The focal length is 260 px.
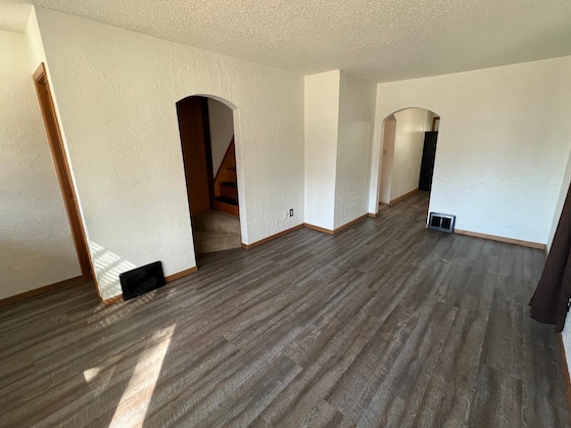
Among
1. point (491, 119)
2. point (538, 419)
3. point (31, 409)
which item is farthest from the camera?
point (491, 119)

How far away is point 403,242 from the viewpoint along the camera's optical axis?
3.74 metres

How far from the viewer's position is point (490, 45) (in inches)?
98.1

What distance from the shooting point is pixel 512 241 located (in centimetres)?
359

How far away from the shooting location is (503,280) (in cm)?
269

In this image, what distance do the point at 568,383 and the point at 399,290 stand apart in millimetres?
1255

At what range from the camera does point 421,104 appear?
4.01 meters

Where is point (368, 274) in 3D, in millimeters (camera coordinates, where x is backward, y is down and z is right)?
(-2916, 696, 973)

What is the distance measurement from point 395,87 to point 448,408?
444 centimetres

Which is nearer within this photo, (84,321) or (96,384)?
(96,384)

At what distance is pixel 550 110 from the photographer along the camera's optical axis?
3.03m

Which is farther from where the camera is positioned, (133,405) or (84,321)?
(84,321)

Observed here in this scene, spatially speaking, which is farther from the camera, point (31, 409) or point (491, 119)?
point (491, 119)

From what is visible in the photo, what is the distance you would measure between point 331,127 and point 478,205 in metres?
2.59

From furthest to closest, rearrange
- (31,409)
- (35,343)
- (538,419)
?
(35,343) → (31,409) → (538,419)

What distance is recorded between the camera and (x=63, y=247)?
9.51 feet

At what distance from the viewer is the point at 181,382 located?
172 centimetres

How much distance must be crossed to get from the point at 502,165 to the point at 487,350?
9.48 feet

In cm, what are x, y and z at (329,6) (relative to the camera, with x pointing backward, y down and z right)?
(-183, -152, 33)

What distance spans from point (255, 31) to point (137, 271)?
2549 mm

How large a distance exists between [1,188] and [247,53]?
8.88 ft

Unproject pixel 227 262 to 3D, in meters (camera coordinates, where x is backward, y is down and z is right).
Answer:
(-3.39, 0.62, -0.74)

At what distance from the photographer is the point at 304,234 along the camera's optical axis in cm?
425
